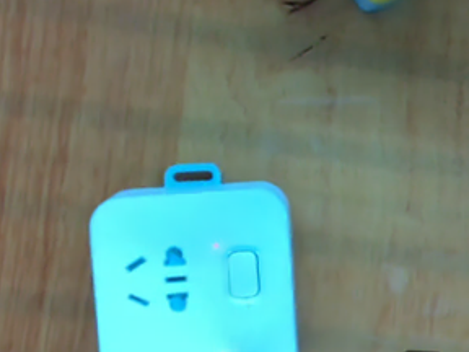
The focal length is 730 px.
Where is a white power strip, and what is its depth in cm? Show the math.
Position in the image: (189, 238)
Edge pixels: (94, 296), (292, 279)
Apparent size = √((292 - 94)² + (296 - 279)²) = 199 px
Physical size ≈ 7.4 cm
Depth = focal length × physical size / apparent size = 730 × 7.4 / 199 = 27.1 cm
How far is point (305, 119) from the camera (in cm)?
30.4
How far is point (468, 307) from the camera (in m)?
0.316
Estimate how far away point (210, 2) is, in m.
0.297
